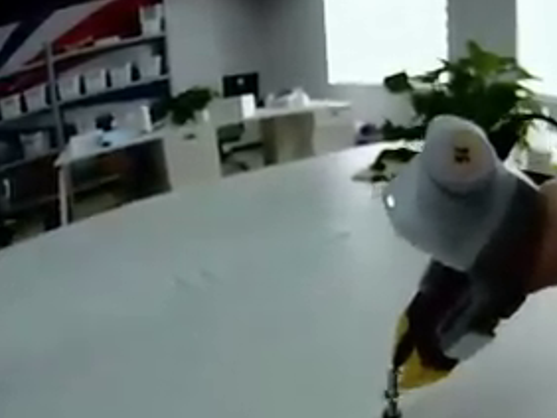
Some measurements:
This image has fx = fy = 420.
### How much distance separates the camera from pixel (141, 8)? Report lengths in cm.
514.0

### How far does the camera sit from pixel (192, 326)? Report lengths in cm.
52.3

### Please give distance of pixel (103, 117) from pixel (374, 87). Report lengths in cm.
352.7

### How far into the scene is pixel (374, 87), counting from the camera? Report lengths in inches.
158.6

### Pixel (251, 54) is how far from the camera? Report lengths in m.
5.931

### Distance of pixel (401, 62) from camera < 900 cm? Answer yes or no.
Yes.

